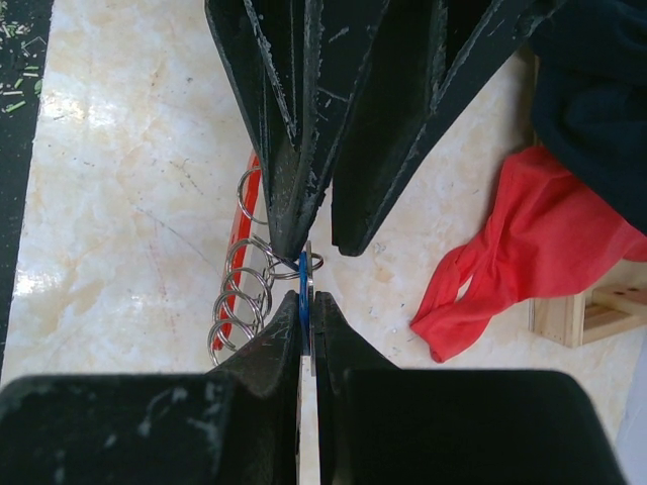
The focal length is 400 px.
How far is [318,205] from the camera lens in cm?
10.5

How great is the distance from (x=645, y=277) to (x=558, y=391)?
602 millimetres

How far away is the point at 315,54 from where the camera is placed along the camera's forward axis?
0.244 ft

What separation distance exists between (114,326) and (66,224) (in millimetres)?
79

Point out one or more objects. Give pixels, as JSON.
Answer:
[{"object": "keyring", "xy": [243, 294]}, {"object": "blue key", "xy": [301, 279]}]

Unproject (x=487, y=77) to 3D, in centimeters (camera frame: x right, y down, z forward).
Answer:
(3.8, -3.9, 9.1)

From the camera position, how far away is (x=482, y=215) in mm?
393

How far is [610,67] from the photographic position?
0.312m

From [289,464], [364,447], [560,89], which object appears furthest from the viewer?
[560,89]

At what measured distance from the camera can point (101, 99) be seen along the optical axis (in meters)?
0.261

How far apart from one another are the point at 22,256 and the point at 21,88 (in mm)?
109

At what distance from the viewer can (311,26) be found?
0.071 meters

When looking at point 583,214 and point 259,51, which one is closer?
point 259,51

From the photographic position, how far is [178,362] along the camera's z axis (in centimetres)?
30.6

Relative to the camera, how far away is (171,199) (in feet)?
0.939

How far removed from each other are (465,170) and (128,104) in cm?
29.1

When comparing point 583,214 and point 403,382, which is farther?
point 583,214

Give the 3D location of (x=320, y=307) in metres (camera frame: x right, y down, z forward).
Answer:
(-0.001, 0.019, 0.123)
